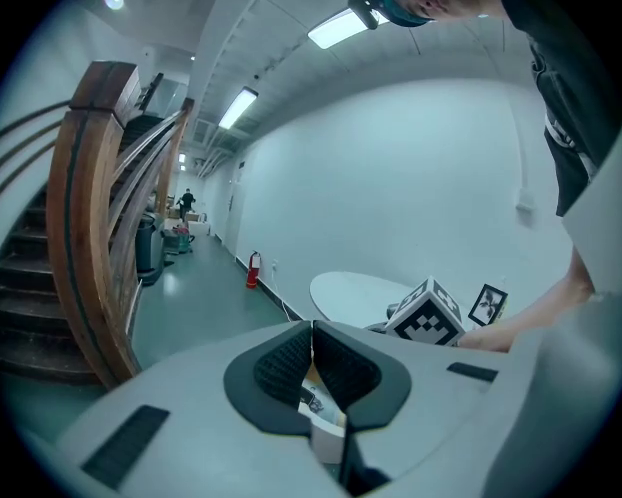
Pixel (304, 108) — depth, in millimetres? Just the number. 1471
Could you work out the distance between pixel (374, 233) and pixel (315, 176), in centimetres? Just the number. 77
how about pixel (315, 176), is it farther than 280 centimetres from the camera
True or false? False.
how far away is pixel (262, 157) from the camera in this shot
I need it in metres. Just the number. 2.11
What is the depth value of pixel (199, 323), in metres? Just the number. 1.06
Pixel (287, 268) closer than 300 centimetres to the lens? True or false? True.
